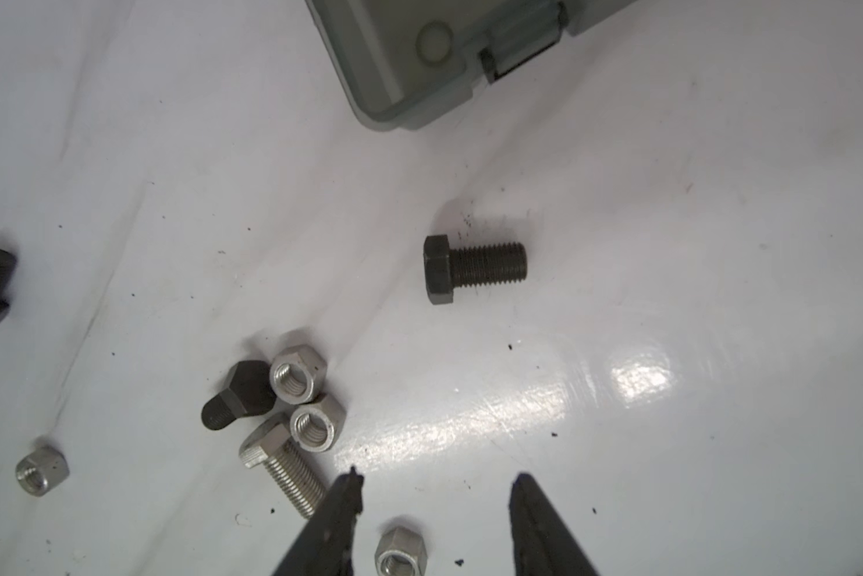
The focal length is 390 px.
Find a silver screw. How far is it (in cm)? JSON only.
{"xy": [288, 474], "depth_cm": 19.3}
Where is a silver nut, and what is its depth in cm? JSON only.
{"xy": [400, 558], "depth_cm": 20.0}
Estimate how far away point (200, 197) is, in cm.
19.0
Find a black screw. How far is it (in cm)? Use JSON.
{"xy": [237, 395], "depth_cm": 17.9}
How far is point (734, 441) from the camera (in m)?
0.163
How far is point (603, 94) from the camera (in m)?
0.147
